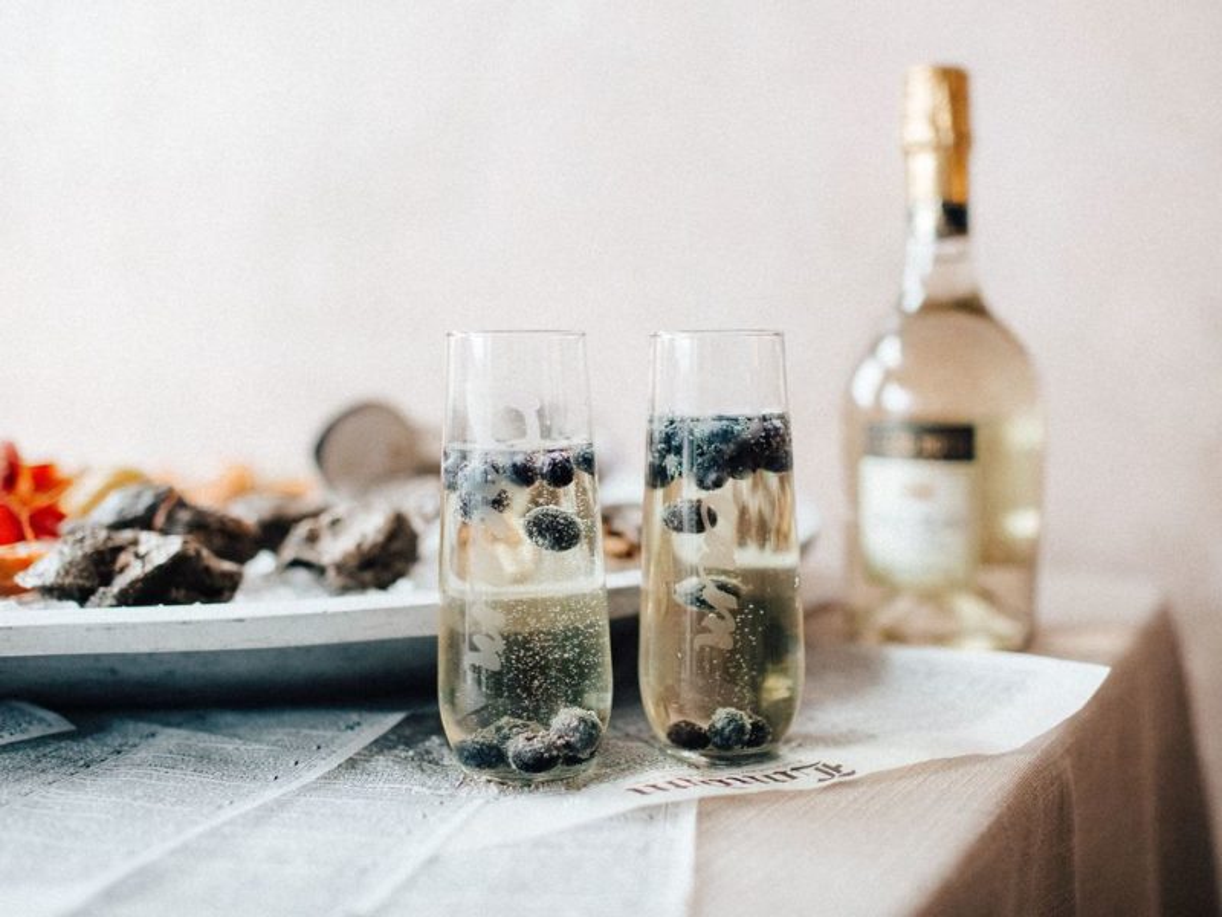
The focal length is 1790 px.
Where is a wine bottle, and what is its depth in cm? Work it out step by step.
Location: (941, 424)
Edges: (932, 66), (946, 644)
Size in pixels = sqrt((946 - 932)^2 + (644 - 66)^2) = 578 px
Real size ≈ 28.8 cm
Depth = focal length * real size / size in pixels = 1790 * 28.8 / 578 = 89.2 cm
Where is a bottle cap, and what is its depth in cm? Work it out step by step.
Location: (938, 139)
Edges: (932, 64), (944, 234)
Size in pixels = sqrt((944 - 932)^2 + (234 - 64)^2) = 170 px
Real size ≈ 8.2 cm
Depth = focal length * real size / size in pixels = 1790 * 8.2 / 170 = 86.3 cm
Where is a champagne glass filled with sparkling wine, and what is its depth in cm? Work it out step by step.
Location: (521, 561)
Edges: (515, 332), (527, 781)
Size in pixels = sqrt((527 - 515)^2 + (781 - 332)^2) = 449 px
Real size ≈ 17.5 cm
Depth = focal length * real size / size in pixels = 1790 * 17.5 / 449 = 69.8 cm
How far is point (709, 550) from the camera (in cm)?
71.5
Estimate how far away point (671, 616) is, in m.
0.722
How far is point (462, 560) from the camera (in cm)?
70.1
